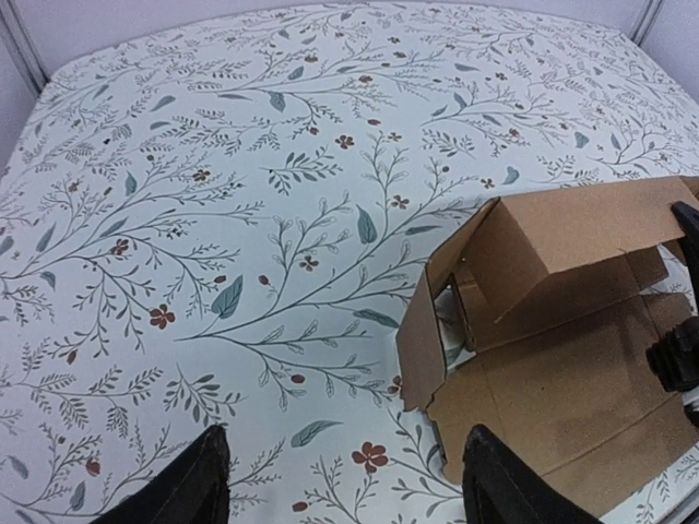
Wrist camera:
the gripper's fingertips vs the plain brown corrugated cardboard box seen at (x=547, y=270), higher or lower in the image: lower
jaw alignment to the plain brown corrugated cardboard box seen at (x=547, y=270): right: 86 millimeters and up: 21 millimeters
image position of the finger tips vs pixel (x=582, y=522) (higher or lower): higher
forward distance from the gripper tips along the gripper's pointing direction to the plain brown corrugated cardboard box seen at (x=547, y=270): 66 millimeters
